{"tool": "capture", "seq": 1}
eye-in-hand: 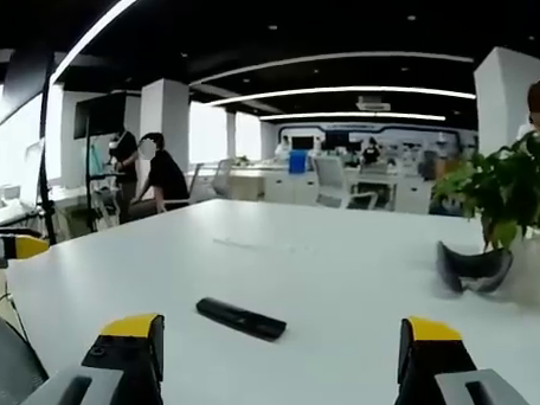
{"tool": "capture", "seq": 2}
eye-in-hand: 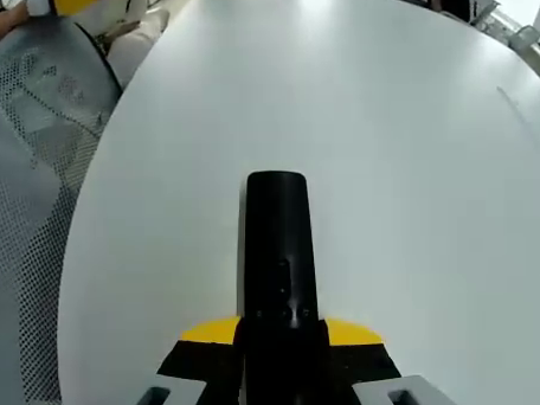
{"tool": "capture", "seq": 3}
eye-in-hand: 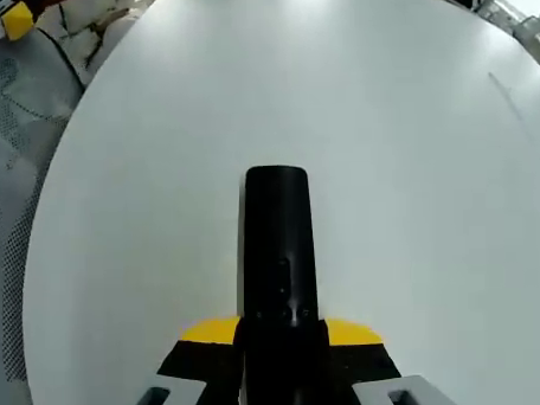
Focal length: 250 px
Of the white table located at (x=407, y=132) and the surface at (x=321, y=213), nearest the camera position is the surface at (x=321, y=213).
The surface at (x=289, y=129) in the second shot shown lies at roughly 0.6 feet from the camera.
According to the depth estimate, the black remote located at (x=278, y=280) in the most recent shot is 0.4 feet from the camera.
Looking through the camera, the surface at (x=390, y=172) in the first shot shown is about 10.4 feet away.
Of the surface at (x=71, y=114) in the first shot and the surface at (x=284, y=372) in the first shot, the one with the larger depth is the surface at (x=71, y=114) in the first shot.
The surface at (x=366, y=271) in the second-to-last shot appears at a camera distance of 0.5 feet.
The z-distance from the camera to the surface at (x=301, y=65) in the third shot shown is 0.7 feet.
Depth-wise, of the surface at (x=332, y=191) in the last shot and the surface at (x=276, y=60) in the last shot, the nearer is the surface at (x=332, y=191) in the last shot.
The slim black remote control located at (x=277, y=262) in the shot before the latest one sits 0.4 feet from the camera.
